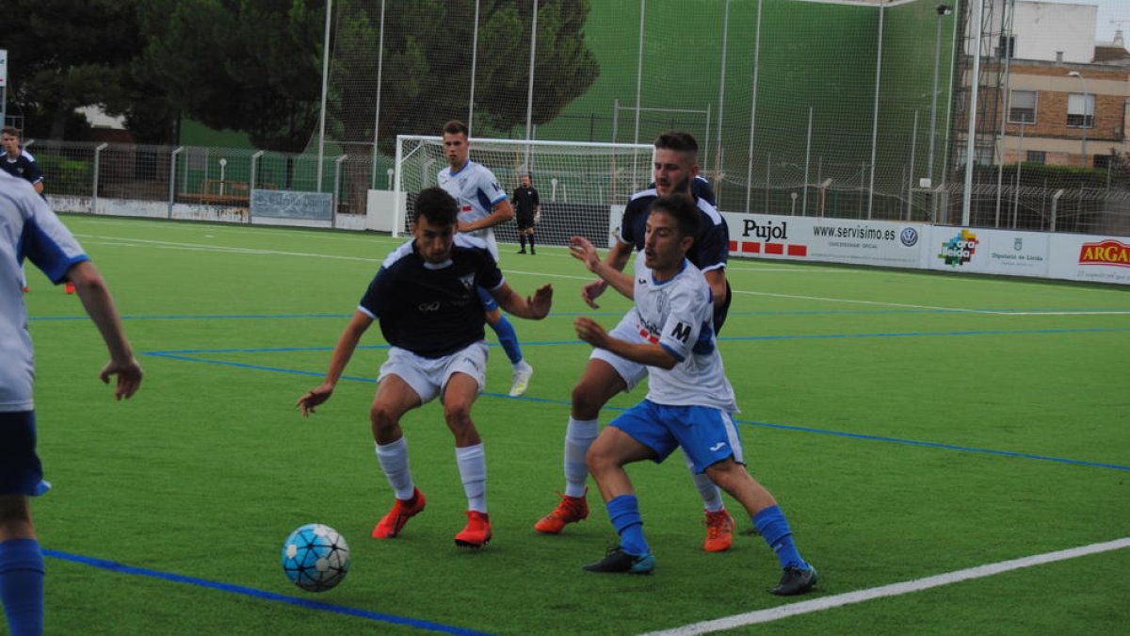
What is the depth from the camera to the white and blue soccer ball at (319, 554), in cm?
550.8
